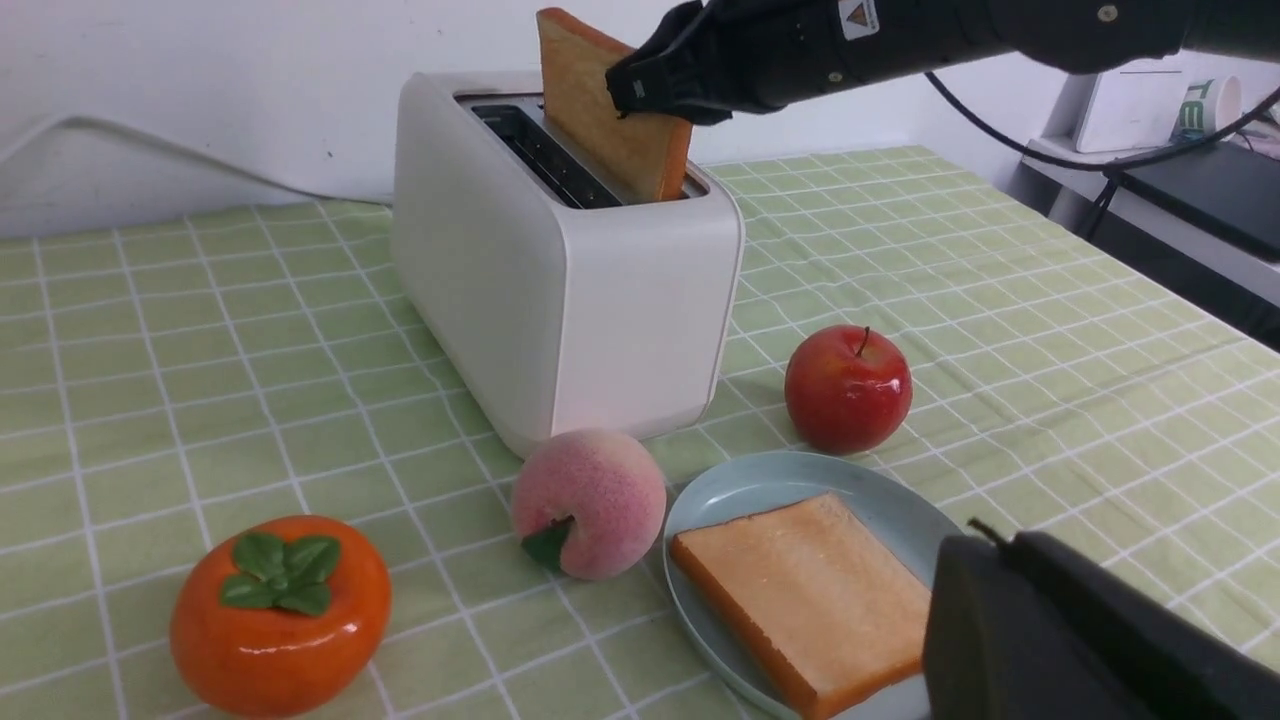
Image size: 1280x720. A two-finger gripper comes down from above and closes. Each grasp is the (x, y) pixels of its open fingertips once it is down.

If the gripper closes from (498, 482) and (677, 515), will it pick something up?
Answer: Yes

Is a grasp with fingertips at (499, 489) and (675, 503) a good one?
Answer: Yes

